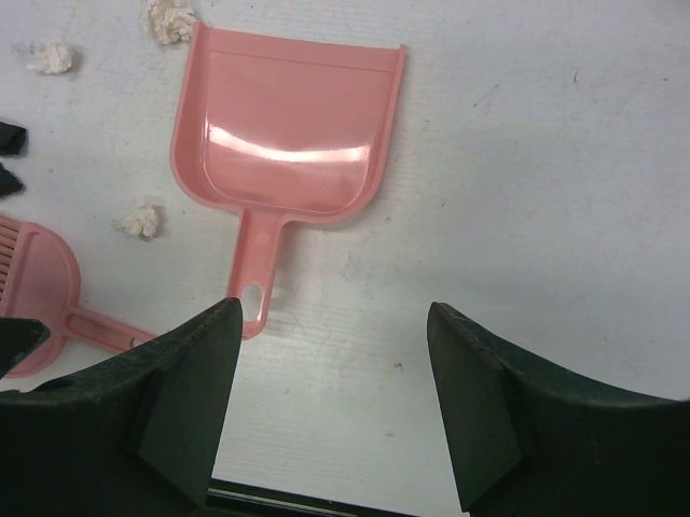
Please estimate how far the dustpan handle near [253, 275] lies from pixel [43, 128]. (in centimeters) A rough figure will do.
Approx. 20 centimeters

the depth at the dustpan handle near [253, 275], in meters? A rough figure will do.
Approx. 0.27 meters

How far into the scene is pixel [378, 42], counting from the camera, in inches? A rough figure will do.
Approx. 11 inches

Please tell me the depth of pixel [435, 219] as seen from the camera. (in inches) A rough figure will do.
Approx. 11 inches

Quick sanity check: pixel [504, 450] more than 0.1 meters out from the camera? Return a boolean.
False

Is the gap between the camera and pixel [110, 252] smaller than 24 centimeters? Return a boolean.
False

